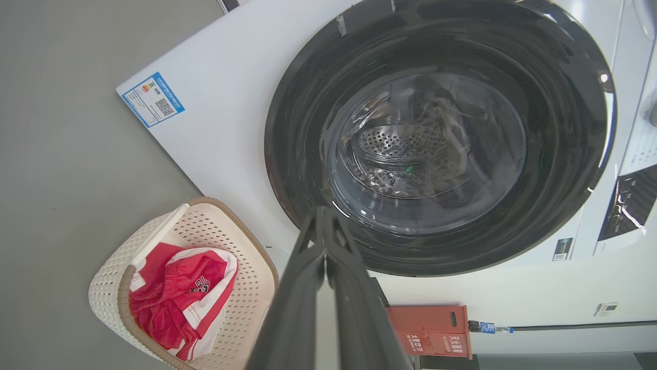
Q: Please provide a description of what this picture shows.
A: The picture shows a white front-loading washing machine with a large round dark-rimmed door, a pale basket holding red and white clothing on a grey floor, a red box in the background, and a dark gripper at the lower edge.
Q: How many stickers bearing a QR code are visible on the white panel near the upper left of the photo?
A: There is one such sticker.
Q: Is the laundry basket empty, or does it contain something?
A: It contains clothing
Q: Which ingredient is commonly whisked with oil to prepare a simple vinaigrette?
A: Vinegar
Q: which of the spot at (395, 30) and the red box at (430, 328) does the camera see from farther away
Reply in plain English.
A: The red box at (430, 328) is more distant.
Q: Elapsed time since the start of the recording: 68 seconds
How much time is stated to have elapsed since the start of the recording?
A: The stated elapsed time is 68 seconds.
